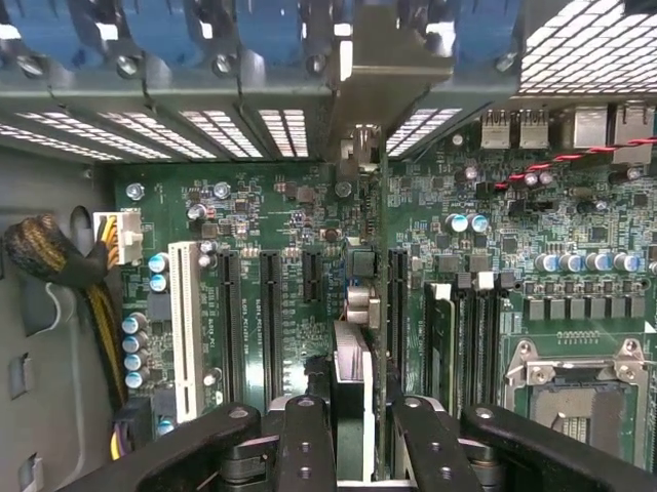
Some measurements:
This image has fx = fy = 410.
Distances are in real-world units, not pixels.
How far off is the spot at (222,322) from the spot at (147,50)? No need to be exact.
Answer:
Somewhere around 14 centimeters.
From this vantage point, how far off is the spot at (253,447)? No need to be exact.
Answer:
9 centimeters or so.
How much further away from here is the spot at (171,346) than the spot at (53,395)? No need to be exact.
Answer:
Something like 4 centimeters.
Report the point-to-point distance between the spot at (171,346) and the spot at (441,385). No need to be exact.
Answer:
Somewhere around 13 centimeters.
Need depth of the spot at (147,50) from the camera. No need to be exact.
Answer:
The spot at (147,50) sits about 8 centimeters away.
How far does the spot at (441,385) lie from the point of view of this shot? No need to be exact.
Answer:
19 centimeters or so.
